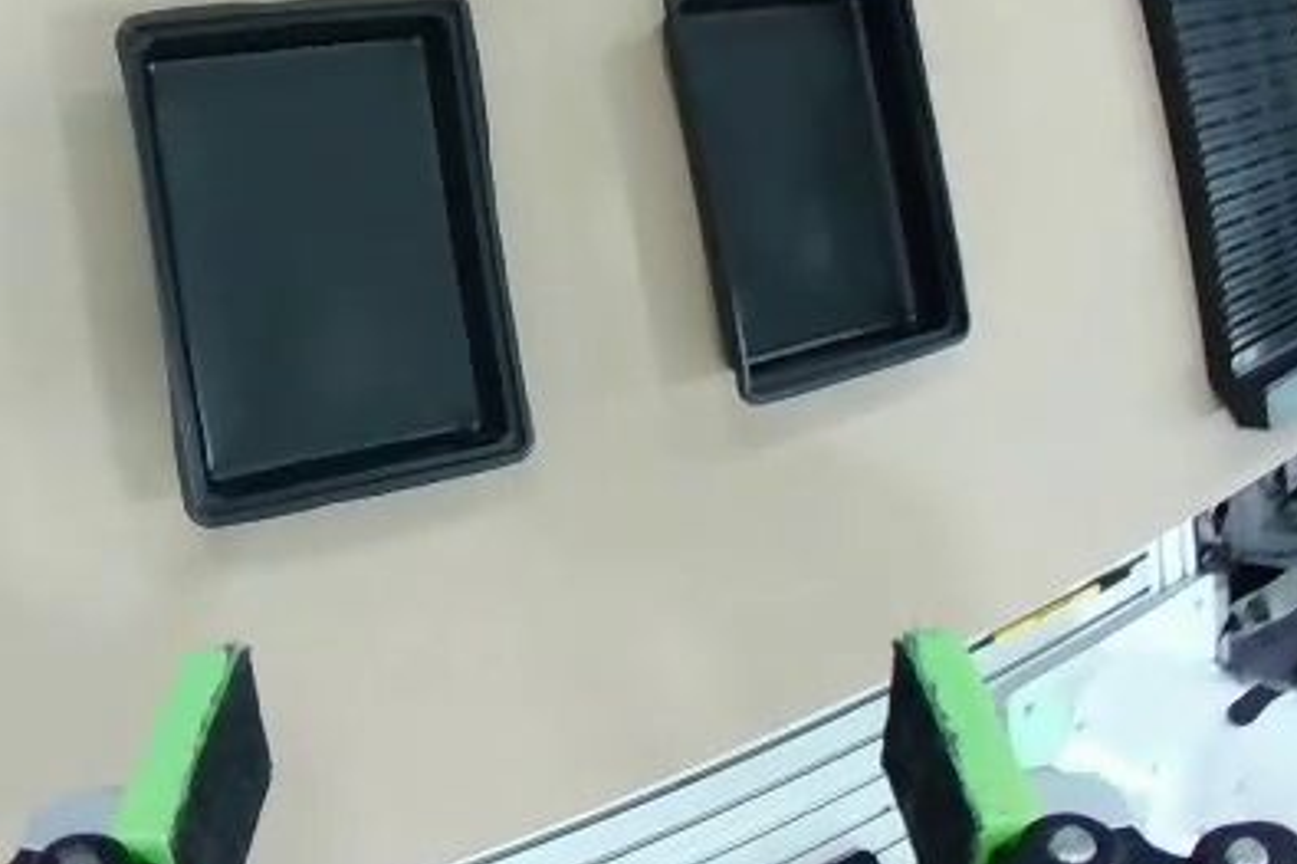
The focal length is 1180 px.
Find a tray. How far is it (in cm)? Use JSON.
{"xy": [336, 326], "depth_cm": 46.8}
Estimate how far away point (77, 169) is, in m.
0.427
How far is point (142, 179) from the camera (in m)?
0.407
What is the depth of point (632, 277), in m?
0.523
